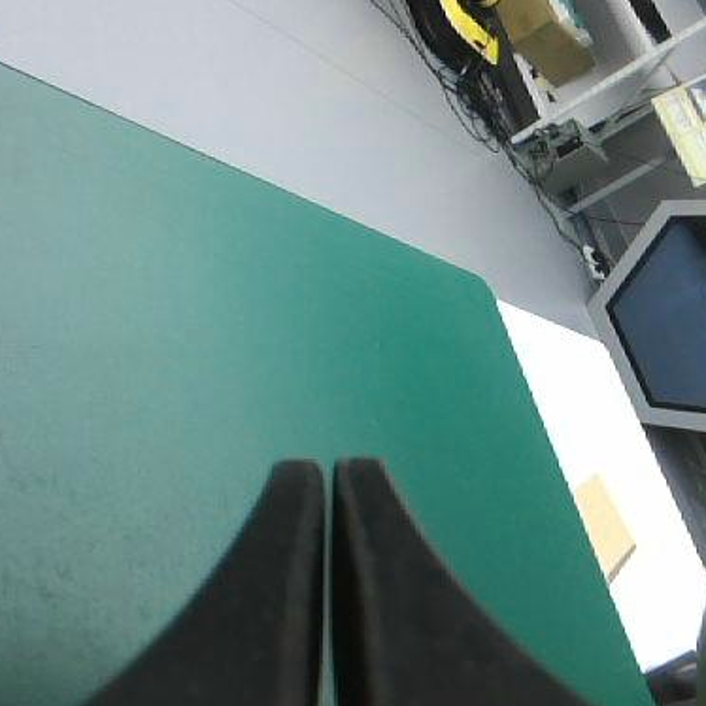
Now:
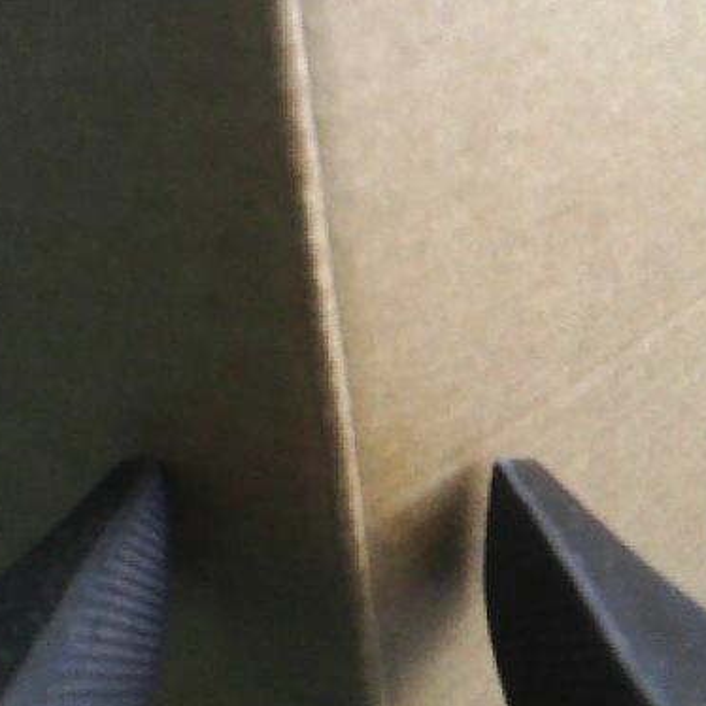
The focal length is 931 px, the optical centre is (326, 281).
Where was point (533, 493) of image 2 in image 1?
on the gripper
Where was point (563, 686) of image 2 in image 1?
on the gripper
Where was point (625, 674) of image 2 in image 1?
on the gripper
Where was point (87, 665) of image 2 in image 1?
on the gripper
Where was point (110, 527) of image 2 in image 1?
on the gripper
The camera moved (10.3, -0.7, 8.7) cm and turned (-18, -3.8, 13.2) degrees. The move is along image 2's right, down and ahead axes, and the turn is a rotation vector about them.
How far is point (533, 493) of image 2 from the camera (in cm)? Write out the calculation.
Match in image 1: it moves with the camera, so can't triangulate
Estimated depth: about 10.4 cm
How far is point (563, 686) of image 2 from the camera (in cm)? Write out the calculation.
Match in image 1: it moves with the camera, so can't triangulate
Estimated depth: about 8.9 cm
